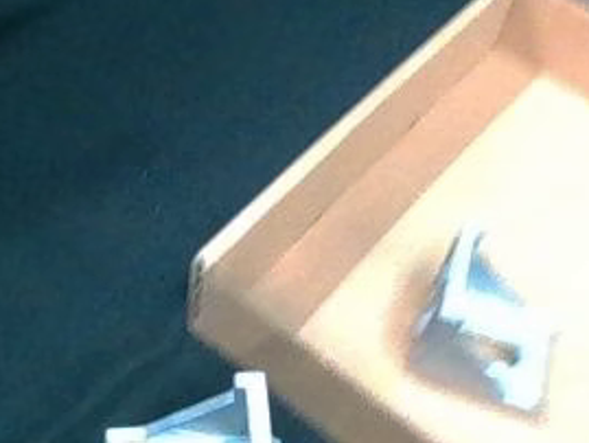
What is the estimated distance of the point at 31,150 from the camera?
31.1cm

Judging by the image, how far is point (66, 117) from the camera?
32.4 centimetres

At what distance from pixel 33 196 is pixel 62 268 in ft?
0.11

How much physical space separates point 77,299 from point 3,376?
0.114 feet

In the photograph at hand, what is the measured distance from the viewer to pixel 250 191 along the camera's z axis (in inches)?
12.49

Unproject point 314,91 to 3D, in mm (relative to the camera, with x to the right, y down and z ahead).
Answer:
(8, -54, 355)

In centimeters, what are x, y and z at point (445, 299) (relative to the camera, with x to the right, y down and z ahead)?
(4.2, 2.2, 25.3)

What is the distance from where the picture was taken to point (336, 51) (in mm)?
371

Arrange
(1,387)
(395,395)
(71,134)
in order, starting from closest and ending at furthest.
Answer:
1. (1,387)
2. (395,395)
3. (71,134)

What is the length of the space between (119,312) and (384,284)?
3.57 inches

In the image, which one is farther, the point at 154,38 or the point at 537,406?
the point at 154,38

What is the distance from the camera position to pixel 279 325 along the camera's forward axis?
242 mm

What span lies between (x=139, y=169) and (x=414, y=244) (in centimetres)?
10.3

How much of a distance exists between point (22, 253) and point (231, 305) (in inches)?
3.18

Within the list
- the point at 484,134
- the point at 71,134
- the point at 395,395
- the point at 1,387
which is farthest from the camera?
the point at 484,134

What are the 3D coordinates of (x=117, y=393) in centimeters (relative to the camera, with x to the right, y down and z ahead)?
(-5.4, 5.2, 26.1)

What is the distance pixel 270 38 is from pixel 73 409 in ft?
0.61

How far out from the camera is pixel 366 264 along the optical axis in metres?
0.30

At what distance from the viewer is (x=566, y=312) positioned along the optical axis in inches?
12.12

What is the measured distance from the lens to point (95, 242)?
292mm

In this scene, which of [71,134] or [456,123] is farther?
[456,123]

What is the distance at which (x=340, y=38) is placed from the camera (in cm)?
37.8
